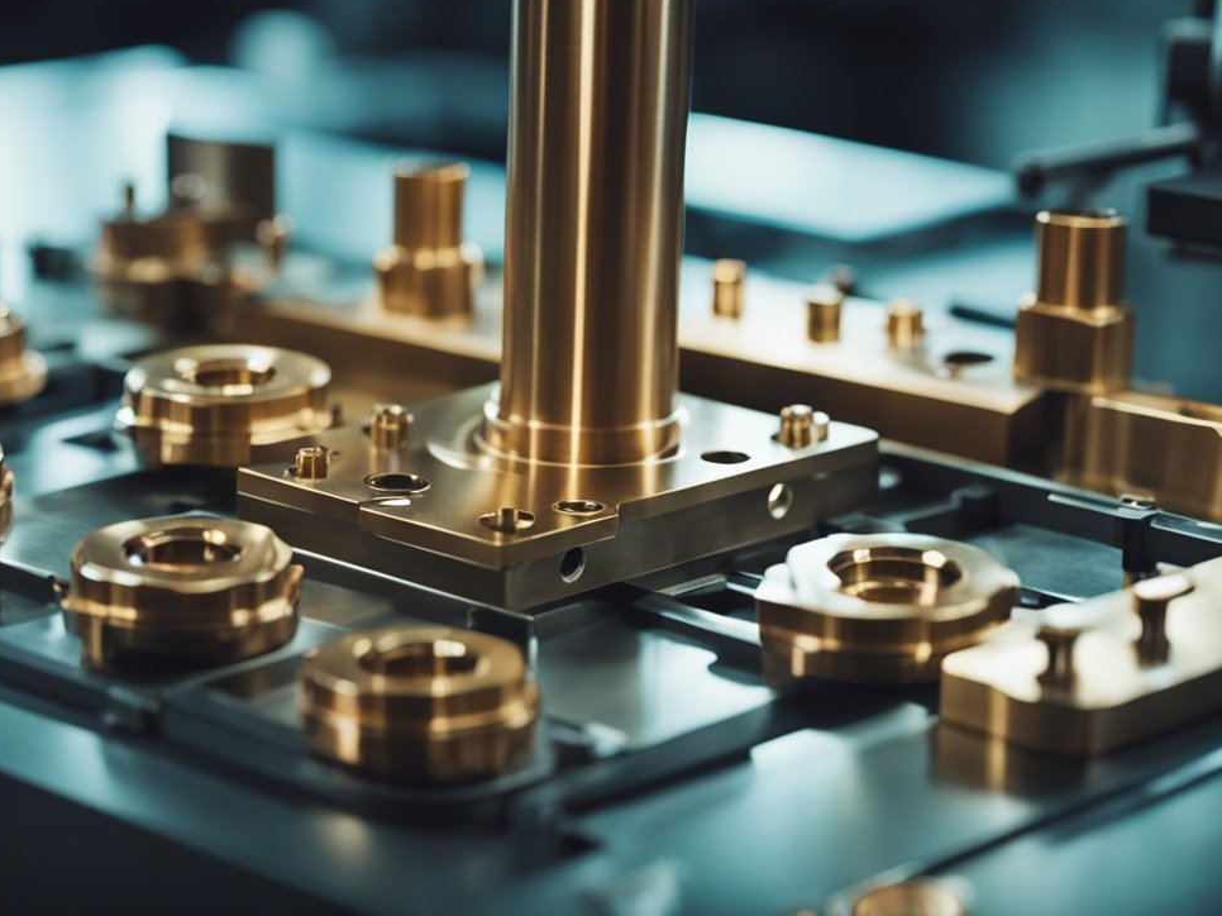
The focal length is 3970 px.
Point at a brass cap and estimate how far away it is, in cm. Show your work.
Position in the image: (419, 704)
Opposite edges: (300, 697), (536, 710)
Size in pixels = √((536 − 300)² + (710 − 697)²) = 236 px
Physical size ≈ 4.5 cm
Depth = focal length × physical size ÷ size in pixels = 3970 × 4.5 ÷ 236 = 75.7 cm
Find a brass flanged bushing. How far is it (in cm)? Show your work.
Position in the image: (878, 607)
Opposite edges: (758, 623), (1016, 588)
Size in pixels = √((1016 − 758)² + (623 − 588)²) = 260 px
Physical size ≈ 5.4 cm
Depth = focal length × physical size ÷ size in pixels = 3970 × 5.4 ÷ 260 = 82.5 cm
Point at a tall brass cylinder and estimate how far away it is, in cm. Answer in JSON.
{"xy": [595, 192], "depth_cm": 87.9}
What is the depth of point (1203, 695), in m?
0.79
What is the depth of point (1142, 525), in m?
0.88
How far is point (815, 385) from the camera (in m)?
0.97
